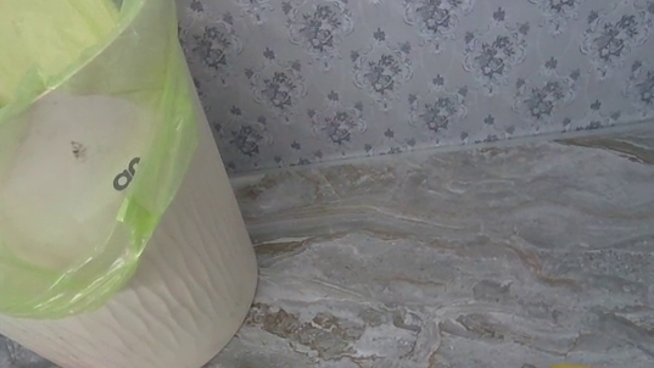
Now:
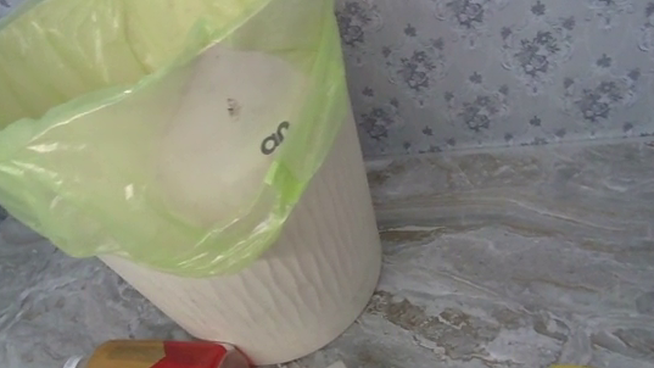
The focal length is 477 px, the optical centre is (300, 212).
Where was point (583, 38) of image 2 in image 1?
[420, 60]
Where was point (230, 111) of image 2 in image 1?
[76, 153]
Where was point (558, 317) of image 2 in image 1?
[413, 310]
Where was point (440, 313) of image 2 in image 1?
[312, 319]
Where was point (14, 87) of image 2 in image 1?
out of view
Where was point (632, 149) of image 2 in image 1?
[468, 155]
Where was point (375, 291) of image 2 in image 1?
[253, 304]
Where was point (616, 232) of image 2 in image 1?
[457, 230]
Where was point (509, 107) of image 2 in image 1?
[365, 122]
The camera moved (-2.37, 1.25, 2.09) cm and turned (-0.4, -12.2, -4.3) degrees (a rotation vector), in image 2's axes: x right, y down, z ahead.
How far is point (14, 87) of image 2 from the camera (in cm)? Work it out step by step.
Same point in image 1: out of view, so can't triangulate
Depth by eye ≈ 34.7 cm
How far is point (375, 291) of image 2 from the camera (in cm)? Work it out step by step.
Same point in image 1: (253, 304)
Lens distortion: small
Without the rotation = (253, 304) rotated by (0.4, 12.2, 4.3) degrees = (348, 301)
Disparity in x = 348 − 375 = -27 px
Pixels from centre = 348 − 300 = 48 px
Depth = (focal length × move right − pixels from centre × move ahead) ÷ disparity = (477 × (-2.37) − 48 × 2.09) ÷ (-27) = (-1130.49 − 100.32) ÷ (-27) = -1230.81 ÷ (-27) = 45.6 cm
